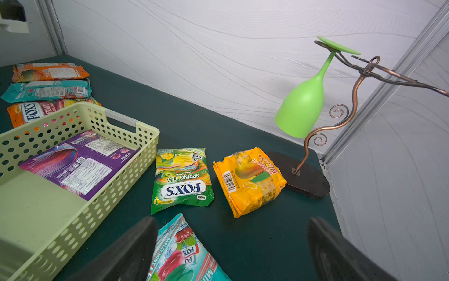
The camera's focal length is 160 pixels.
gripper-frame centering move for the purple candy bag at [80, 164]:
Left: 31.2 centimeters, down: 10.4 centimeters
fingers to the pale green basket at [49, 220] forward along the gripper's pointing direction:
11.3 centimeters
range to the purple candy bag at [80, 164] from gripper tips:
38.6 centimeters
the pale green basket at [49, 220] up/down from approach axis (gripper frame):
Down: 14.7 centimeters
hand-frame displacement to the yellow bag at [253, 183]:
Right: 5.5 centimeters, down: 17.6 centimeters, forward: 23.5 centimeters
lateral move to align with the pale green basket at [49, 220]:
Left: 30.5 centimeters
